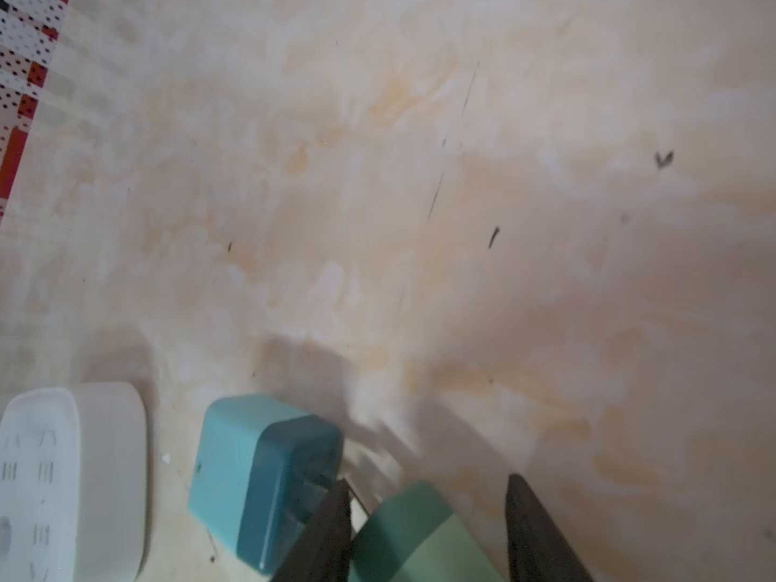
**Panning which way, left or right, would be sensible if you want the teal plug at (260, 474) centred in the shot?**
left

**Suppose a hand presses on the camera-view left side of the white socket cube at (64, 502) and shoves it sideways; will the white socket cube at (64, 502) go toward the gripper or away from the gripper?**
toward the gripper

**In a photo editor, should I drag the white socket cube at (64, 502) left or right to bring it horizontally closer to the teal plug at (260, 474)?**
right

